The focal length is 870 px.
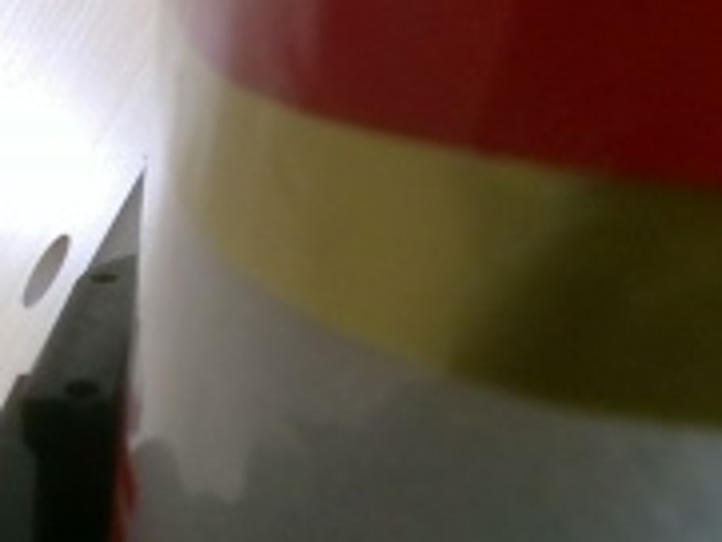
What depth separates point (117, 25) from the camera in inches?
15.40

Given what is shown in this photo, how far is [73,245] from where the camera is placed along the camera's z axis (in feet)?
1.496

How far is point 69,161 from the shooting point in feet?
1.369

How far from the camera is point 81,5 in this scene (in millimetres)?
350

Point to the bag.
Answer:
(624, 189)
